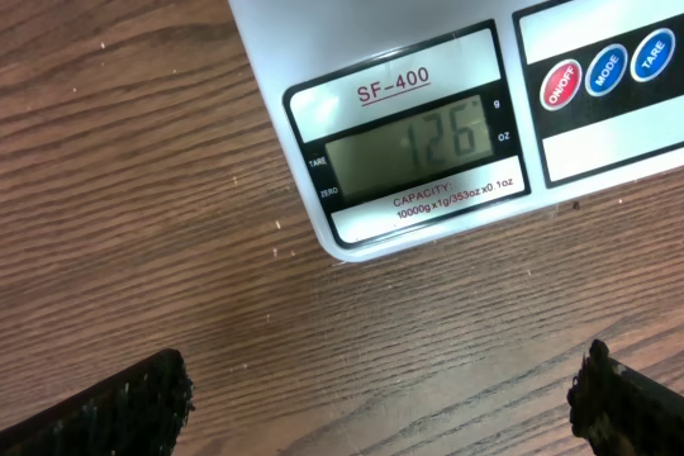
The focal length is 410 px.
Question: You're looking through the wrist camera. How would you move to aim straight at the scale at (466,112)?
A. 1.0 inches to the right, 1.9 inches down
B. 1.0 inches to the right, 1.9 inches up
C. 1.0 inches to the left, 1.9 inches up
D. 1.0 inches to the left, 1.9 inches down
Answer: B

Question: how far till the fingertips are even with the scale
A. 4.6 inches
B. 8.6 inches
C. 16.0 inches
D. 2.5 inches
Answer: D

